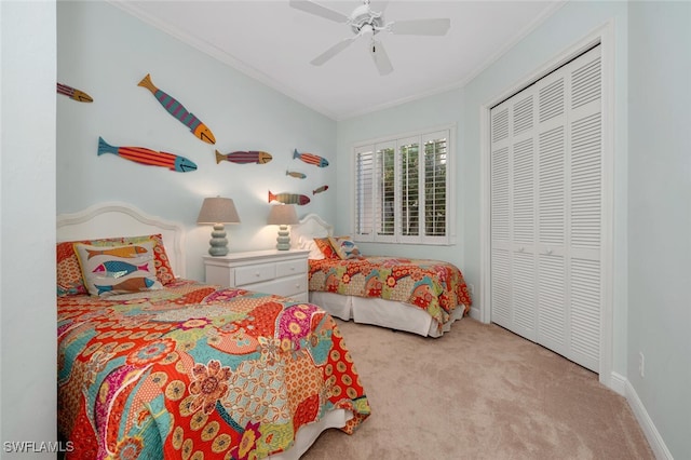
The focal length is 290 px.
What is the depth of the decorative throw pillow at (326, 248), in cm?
380.1
